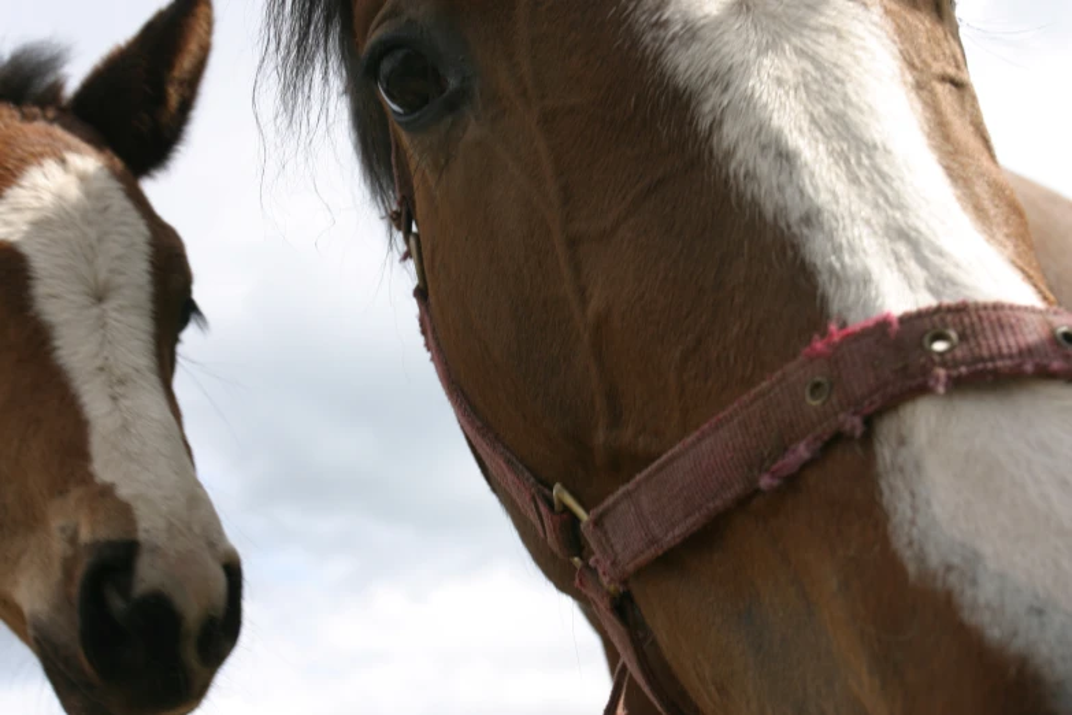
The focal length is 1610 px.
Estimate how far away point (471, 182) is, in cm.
58.0
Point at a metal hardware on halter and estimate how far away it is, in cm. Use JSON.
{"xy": [582, 518], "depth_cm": 56.2}
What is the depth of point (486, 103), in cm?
57.1
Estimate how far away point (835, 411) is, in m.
0.448
